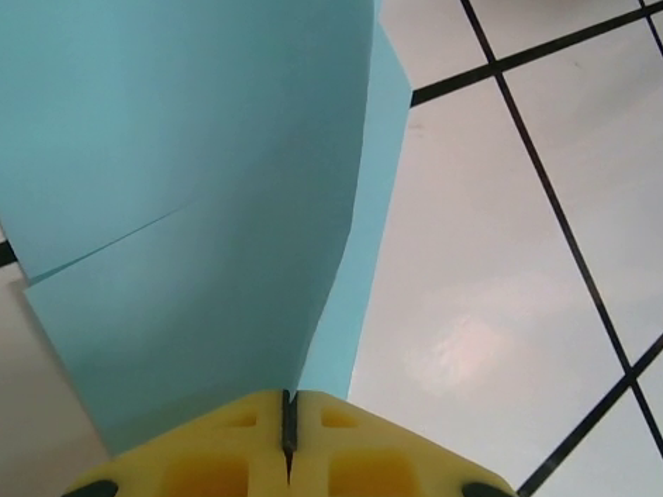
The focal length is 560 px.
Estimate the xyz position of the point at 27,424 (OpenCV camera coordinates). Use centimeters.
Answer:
(-5.0, 2.9, 8.8)

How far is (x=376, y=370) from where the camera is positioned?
0.13 meters

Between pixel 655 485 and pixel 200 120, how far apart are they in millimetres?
166

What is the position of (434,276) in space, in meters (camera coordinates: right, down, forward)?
(0.025, 0.007, 0.141)

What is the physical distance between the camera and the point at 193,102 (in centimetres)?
11.3

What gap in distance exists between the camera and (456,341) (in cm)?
14.2

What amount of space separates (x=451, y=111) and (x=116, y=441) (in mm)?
116

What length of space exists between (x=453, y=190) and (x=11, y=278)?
10.7cm

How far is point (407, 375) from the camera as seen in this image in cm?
13.2

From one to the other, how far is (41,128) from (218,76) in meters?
0.04

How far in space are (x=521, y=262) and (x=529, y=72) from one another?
62 mm

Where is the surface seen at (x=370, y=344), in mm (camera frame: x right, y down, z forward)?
(9, 21, 128)

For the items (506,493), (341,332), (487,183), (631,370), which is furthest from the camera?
(631,370)

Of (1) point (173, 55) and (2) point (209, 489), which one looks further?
(1) point (173, 55)

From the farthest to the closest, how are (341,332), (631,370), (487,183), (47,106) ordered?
1. (631,370)
2. (487,183)
3. (341,332)
4. (47,106)

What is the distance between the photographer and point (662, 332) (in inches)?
7.51

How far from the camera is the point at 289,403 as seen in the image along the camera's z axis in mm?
87

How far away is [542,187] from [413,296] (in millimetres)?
62

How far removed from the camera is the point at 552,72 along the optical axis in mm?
183

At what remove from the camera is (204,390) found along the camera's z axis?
10.4 centimetres

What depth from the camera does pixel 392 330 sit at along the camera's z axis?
0.13 metres

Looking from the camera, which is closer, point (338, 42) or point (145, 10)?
point (145, 10)

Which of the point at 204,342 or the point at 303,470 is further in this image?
the point at 204,342
